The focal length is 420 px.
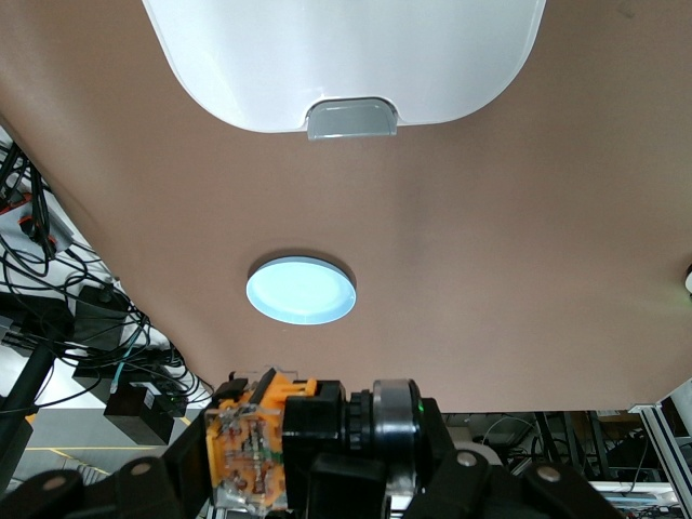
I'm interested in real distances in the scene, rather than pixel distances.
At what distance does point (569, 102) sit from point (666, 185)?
0.680 feet

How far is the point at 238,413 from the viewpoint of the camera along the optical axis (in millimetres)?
125

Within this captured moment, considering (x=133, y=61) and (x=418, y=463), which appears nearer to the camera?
(x=418, y=463)

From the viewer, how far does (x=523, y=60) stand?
0.267 metres

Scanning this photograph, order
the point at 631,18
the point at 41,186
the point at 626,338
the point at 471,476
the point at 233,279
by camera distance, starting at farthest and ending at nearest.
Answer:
1. the point at 626,338
2. the point at 233,279
3. the point at 41,186
4. the point at 631,18
5. the point at 471,476

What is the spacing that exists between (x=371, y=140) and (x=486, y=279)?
33.9cm

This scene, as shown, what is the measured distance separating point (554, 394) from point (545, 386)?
0.202ft

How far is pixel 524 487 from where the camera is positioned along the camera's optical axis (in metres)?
0.102

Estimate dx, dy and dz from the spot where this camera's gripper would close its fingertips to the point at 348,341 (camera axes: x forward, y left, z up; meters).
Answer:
(0.715, -0.011, -0.108)

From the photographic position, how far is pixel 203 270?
0.700 metres

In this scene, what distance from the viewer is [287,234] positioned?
62.7cm

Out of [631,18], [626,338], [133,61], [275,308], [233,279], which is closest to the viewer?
[631,18]

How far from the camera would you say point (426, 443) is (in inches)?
4.88

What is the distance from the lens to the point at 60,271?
0.725 m

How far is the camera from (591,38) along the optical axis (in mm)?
401

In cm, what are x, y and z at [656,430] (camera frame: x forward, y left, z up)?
(115.6, -86.0, -47.3)

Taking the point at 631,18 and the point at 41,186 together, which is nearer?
the point at 631,18

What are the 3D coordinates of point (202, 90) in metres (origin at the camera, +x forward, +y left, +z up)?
(0.285, 0.100, 0.117)

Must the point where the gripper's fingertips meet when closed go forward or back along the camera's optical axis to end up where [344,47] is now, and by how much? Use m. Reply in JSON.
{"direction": "forward", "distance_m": 0.097}

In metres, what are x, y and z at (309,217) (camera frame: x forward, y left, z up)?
(0.599, 0.055, 0.062)

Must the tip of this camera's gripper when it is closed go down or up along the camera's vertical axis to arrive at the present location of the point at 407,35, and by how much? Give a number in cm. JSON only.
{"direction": "up", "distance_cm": 19.8}

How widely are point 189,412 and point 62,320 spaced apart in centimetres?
53.6

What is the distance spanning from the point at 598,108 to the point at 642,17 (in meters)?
0.092

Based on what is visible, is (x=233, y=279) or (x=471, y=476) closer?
(x=471, y=476)

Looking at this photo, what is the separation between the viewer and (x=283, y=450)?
121 millimetres

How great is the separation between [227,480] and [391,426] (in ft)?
0.173

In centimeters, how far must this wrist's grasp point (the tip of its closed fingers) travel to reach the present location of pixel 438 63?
22.5
